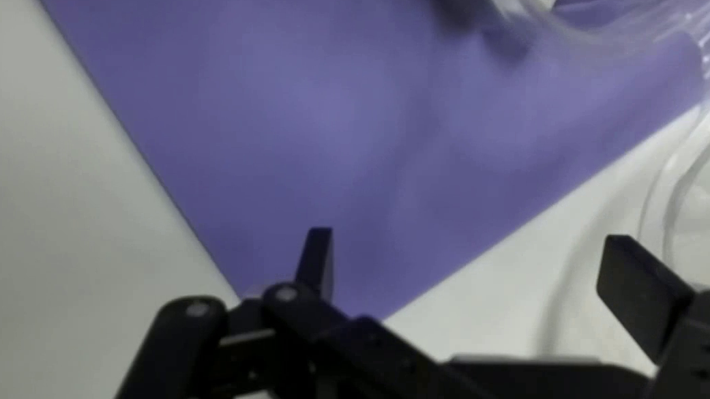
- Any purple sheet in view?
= yes
